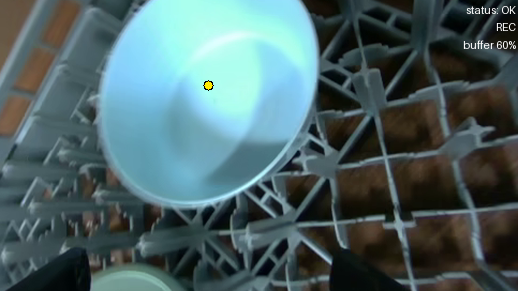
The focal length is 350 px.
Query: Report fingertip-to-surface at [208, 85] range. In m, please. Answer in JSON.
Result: {"estimate_m": 0.140}
